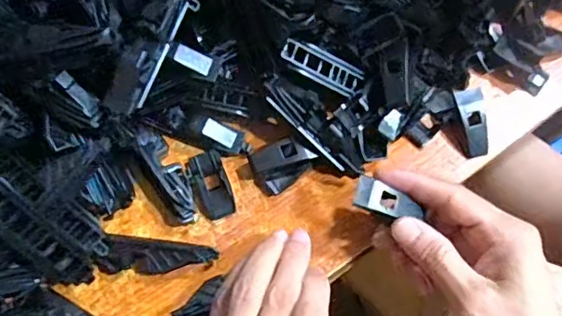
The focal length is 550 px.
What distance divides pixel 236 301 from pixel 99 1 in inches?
6.73

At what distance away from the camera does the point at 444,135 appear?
34.9 cm

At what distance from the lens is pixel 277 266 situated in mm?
286

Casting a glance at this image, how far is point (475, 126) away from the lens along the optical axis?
0.338m

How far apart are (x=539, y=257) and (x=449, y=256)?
0.042 metres

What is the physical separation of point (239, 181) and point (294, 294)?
86 millimetres

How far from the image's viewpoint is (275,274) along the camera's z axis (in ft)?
0.928

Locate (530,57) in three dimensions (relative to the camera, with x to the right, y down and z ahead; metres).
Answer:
(0.161, -0.065, 0.355)

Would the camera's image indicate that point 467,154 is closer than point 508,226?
No

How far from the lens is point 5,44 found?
0.873 feet

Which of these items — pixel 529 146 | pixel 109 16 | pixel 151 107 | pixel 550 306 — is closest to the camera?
pixel 550 306

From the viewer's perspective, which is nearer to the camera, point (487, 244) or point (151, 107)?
point (487, 244)

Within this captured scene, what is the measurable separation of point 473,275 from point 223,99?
0.172 metres

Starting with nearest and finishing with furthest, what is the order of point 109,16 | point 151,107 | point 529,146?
point 109,16 → point 151,107 → point 529,146

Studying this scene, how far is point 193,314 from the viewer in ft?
0.969

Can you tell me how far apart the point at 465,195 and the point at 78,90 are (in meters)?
0.206

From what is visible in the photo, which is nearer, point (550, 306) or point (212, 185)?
point (550, 306)

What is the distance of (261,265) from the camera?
28.3 cm

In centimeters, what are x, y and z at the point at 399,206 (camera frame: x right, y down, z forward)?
(6.3, 2.6, 29.4)

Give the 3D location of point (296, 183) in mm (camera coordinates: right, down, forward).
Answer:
(9, 16, 335)

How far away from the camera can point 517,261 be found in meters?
0.263

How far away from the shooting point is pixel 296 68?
323mm

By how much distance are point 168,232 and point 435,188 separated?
153mm
